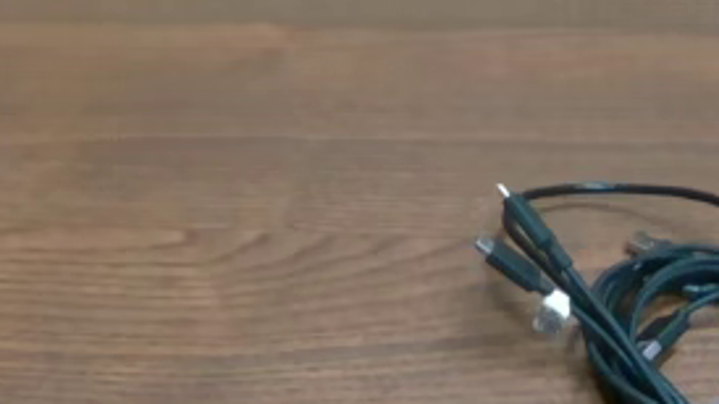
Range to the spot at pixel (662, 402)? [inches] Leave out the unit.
12.0
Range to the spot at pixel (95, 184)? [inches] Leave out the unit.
16.8
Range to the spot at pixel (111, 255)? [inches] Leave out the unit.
15.1
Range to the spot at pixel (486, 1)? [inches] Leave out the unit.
23.4
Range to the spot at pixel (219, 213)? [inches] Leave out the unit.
16.2
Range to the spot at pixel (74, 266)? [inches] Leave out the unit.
14.8
